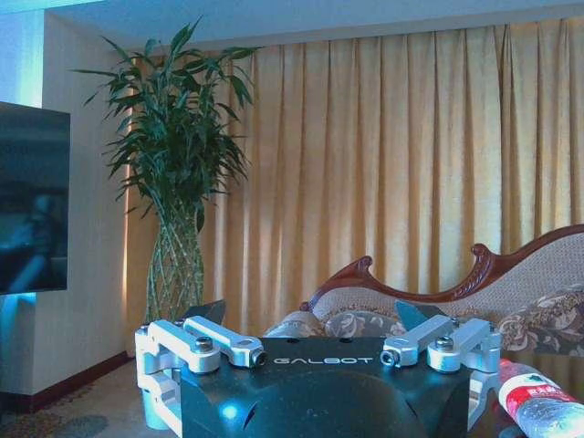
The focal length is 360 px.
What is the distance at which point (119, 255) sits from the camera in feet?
8.737

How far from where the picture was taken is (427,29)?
232.1 cm

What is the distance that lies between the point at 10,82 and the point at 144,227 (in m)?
1.186

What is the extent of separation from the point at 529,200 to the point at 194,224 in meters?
2.083

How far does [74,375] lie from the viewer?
227.1 centimetres

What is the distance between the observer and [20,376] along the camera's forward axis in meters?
2.017

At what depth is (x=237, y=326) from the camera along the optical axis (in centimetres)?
251.4

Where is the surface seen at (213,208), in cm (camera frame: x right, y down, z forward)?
(-59.3, -11.0, 263.4)

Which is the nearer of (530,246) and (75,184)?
(530,246)

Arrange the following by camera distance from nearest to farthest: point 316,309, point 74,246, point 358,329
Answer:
point 358,329
point 316,309
point 74,246

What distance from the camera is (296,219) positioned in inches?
99.11

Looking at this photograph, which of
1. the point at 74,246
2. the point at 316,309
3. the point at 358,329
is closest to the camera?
the point at 358,329

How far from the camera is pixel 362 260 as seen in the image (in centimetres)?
189.1

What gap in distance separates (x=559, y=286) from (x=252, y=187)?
1874 mm

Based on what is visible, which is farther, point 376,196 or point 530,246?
point 376,196

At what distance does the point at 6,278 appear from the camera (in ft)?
5.719

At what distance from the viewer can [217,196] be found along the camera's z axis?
8.532ft

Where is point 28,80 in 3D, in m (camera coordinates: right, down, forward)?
(-1.531, -0.824, 2.054)

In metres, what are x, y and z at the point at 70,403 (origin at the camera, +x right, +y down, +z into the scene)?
(-1.316, 1.063, 2.096)

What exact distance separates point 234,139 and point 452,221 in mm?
1592

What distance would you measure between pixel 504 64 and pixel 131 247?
2.880m

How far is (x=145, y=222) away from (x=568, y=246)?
262.3 centimetres

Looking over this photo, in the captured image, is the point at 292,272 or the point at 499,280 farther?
the point at 292,272
